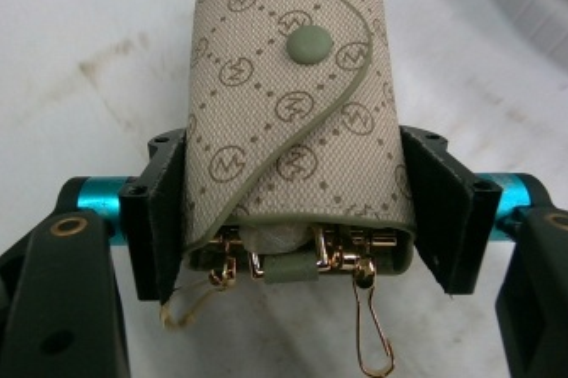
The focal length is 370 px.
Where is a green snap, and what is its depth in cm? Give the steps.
Position in the image: (311, 43)
Edge pixels: (287, 44), (331, 44)
Span in pixels = 331 - 287 = 44 px
Actual span ~ 1.1 cm
Distance = focal length * actual span / span in pixels = 370 * 1.1 / 44 = 9.3 cm
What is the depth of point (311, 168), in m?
0.08
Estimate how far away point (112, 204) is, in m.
0.08
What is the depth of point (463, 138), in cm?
13.4
